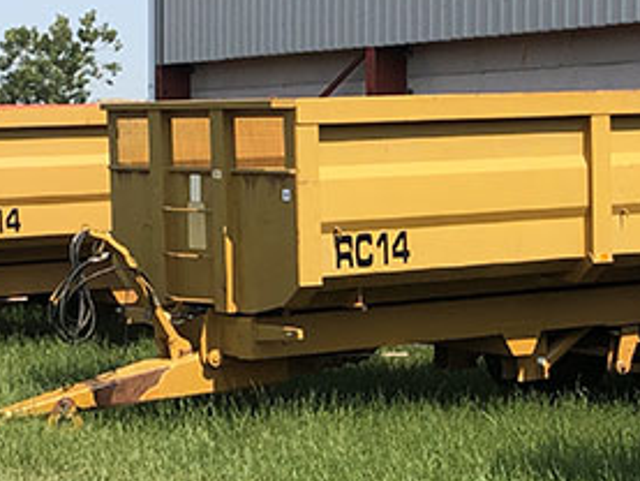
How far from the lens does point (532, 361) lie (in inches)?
418

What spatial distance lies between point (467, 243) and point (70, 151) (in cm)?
459

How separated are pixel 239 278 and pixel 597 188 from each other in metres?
1.91

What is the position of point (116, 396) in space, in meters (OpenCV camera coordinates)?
(-1.03, 0.79, 10.04)

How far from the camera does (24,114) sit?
44.8 ft

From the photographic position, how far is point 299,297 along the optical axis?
9.73 m

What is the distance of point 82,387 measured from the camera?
10144mm

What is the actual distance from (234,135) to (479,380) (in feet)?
8.71

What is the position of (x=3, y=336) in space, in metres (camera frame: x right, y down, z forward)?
(-2.31, 0.70, 14.46)

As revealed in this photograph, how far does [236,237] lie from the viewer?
10.0 m

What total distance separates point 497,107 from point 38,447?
2837mm

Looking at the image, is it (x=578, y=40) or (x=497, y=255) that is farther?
(x=578, y=40)

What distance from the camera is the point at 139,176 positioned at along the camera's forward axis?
10.9m

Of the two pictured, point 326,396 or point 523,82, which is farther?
point 523,82

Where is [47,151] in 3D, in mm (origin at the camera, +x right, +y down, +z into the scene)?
(-1893, -617, 13744)

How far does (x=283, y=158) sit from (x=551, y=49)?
11.8 m

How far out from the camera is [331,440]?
9.48 metres

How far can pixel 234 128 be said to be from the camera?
10014 millimetres

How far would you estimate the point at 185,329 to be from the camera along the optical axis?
34.0ft

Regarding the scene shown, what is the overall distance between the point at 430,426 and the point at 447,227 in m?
1.00
